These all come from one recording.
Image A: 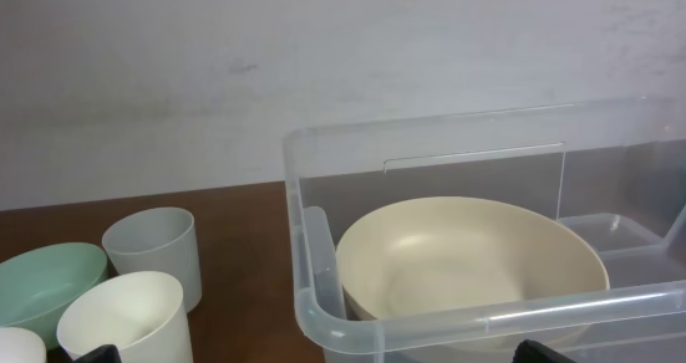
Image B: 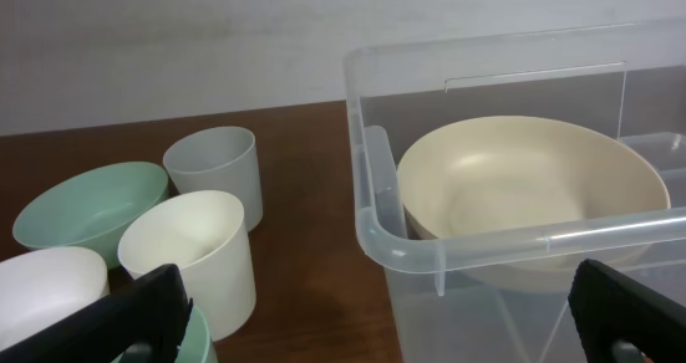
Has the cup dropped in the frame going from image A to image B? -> no
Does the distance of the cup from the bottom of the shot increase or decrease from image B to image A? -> decrease
